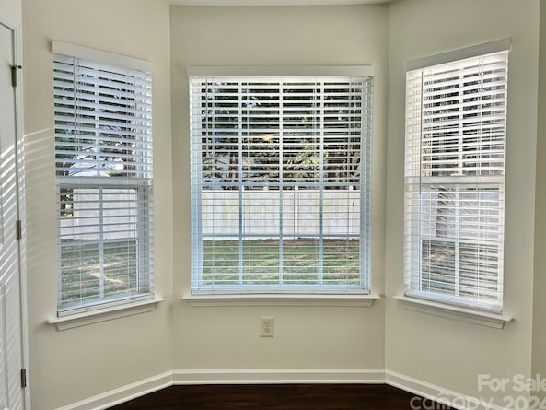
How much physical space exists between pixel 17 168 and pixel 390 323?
2449 mm

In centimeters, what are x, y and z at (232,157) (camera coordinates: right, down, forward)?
(-28, -33, 259)

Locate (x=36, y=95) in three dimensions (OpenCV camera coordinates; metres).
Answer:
(-1.29, -0.60, 2.09)

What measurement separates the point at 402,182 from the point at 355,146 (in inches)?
15.6

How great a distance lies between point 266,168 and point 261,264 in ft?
2.22

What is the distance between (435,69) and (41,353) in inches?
114

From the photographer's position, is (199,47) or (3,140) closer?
(3,140)

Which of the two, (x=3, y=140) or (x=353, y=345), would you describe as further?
(x=353, y=345)

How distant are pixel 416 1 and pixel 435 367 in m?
2.35

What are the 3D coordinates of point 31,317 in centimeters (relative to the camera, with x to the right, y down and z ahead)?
(-133, 62, 210)

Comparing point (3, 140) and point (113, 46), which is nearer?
point (3, 140)

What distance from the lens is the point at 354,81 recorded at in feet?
8.39

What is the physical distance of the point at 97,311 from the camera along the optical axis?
230 cm

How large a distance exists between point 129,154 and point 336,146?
1.36 m

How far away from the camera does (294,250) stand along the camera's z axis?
2641 mm

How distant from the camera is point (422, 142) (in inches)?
95.7

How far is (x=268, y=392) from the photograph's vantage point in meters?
2.49

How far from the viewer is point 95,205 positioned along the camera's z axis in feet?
7.61

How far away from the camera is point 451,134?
2.32 metres

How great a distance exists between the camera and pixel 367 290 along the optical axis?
261cm

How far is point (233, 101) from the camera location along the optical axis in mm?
2561
